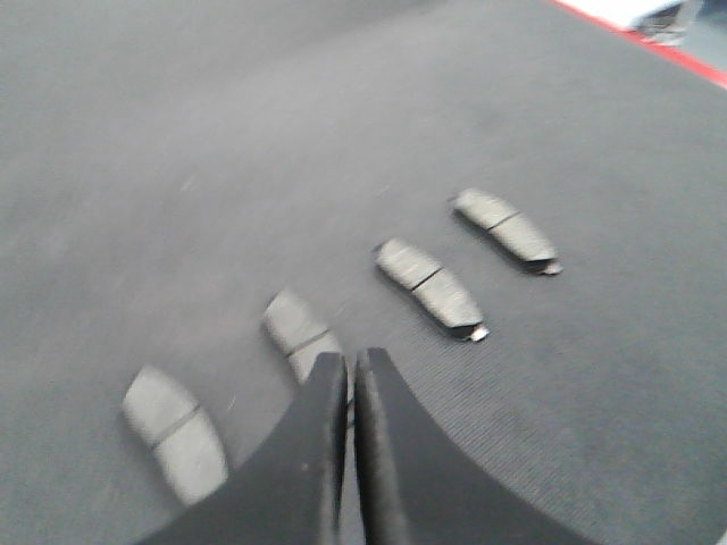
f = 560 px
> Which is further off, the spot at <422, 407> or the spot at <61, 139>?
My answer is the spot at <61, 139>.
> Is it the case that the spot at <646, 375> is closer to the camera than the spot at <496, 194>? Answer yes or no.
Yes.
> Can you see whether the spot at <596, 378> or the spot at <201, 81> is farther from the camera?
My answer is the spot at <201, 81>.
> In this photo, does the spot at <379, 115> lie less than 500 millimeters from the point the shot was taken from? Answer yes or no.
No.
> How much is the distance from the spot at <61, 139> to the spot at <496, 194> (mm)?
I get 426 millimeters.
